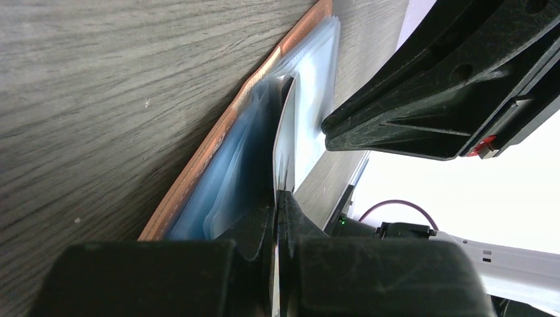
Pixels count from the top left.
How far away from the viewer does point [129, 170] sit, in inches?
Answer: 3.0in
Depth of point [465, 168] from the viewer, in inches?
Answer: 24.5in
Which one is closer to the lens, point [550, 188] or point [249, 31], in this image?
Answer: Point [249, 31]
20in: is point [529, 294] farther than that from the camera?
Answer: No
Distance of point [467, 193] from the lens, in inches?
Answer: 25.3in
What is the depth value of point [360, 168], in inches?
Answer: 23.0in
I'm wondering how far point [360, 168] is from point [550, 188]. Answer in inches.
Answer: 14.8in
